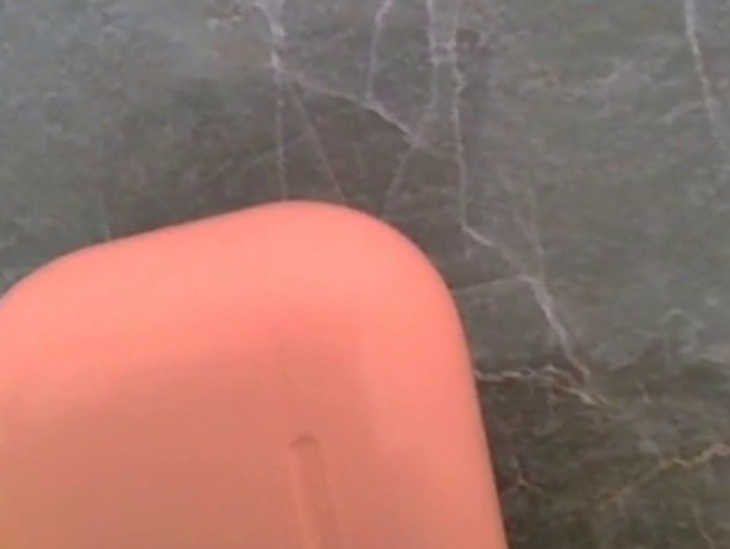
z offset the spot at pixel <612, 408> from the spot at pixel <324, 415> (inches): 0.9
camera depth of the spot at pixel <624, 340> (inches): 3.7
the spot at pixel <612, 408> / the spot at pixel <375, 45> distance (inches): 1.7
distance camera to the spot at pixel <607, 108> (inches): 3.5
3D dist the spot at pixel <607, 108> to the spot at pixel <324, 415> (inches): 1.7
depth reading for the spot at pixel <375, 45> (inches): 3.5
range to the spot at pixel <275, 408> (inches): 2.8
sensor-to-spot at pixel <231, 512> distance (inches): 2.9
